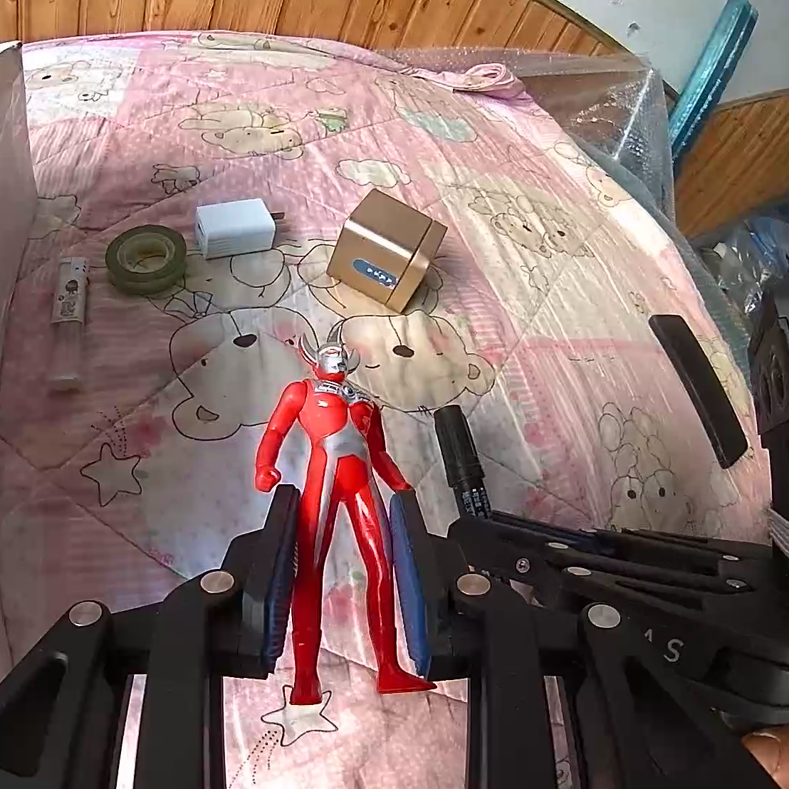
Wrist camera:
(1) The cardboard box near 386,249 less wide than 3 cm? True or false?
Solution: False
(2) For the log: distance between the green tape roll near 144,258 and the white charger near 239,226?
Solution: Around 5.8 cm
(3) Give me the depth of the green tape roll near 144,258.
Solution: Around 22.5 cm
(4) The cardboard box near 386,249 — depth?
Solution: Around 22.7 cm
